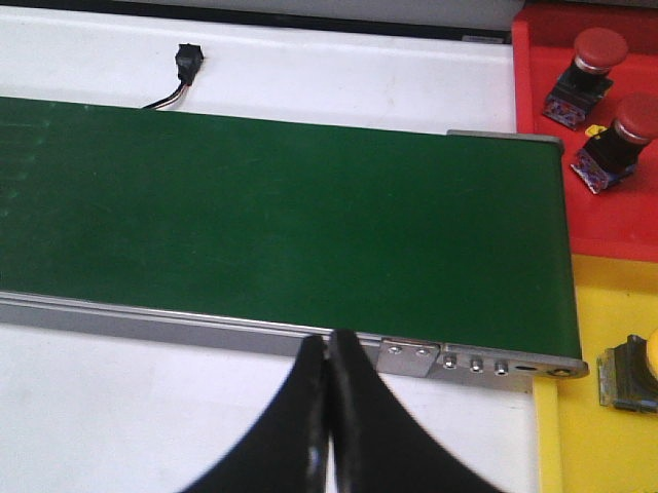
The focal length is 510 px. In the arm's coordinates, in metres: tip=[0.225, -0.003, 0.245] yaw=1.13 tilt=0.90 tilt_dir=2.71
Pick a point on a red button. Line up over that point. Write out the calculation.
Red button: pixel (601, 48)
Spot straight below the gripper: (346, 466)
Offset right in the picture ~ 0.199 m
Offset up in the picture ~ 0.276 m
Picture right, in the arm's axes = (cos(yaw), sin(yaw)) = (cos(1.13), sin(1.13)) = (0.427, 0.904)
Picture up, in the arm's axes = (-sin(yaw), cos(yaw)) = (-0.904, 0.427)
Move = offset right * picture right + offset up * picture up = 0.199 * (0.427, 0.904) + 0.276 * (-0.904, 0.427) = (-0.165, 0.298) m
Goal = tip + move = (0.225, -0.003) + (-0.165, 0.298) = (0.060, 0.295) m
Distance to move = sqrt((-0.165)**2 + 0.298**2) = 0.341 m
Lined up already (within 0.02 m)? 0.341 >= 0.02, so no
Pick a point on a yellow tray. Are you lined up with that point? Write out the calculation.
Yellow tray: pixel (597, 449)
Spot straight below the gripper: (346, 466)
Offset right in the picture ~ 0.157 m
Offset up in the picture ~ 0.014 m
Picture right, in the arm's axes = (cos(yaw), sin(yaw)) = (cos(1.13), sin(1.13)) = (0.427, 0.904)
Picture up, in the arm's axes = (-sin(yaw), cos(yaw)) = (-0.904, 0.427)
Move = offset right * picture right + offset up * picture up = 0.157 * (0.427, 0.904) + 0.014 * (-0.904, 0.427) = (0.054, 0.148) m
Goal = tip + move = (0.225, -0.003) + (0.054, 0.148) = (0.279, 0.145) m
Distance to move = sqrt(0.054**2 + 0.148**2) = 0.158 m
Lined up (within 0.02 m)? 0.158 >= 0.02, so no
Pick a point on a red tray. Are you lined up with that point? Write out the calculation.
Red tray: pixel (613, 223)
Spot straight below the gripper: (346, 466)
Offset right in the picture ~ 0.211 m
Offset up in the picture ~ 0.174 m
Picture right, in the arm's axes = (cos(yaw), sin(yaw)) = (cos(1.13), sin(1.13)) = (0.427, 0.904)
Picture up, in the arm's axes = (-sin(yaw), cos(yaw)) = (-0.904, 0.427)
Move = offset right * picture right + offset up * picture up = 0.211 * (0.427, 0.904) + 0.174 * (-0.904, 0.427) = (-0.067, 0.265) m
Goal = tip + move = (0.225, -0.003) + (-0.067, 0.265) = (0.158, 0.262) m
Distance to move = sqrt((-0.067)**2 + 0.265**2) = 0.273 m
Lined up (within 0.02 m)? 0.273 >= 0.02, so no
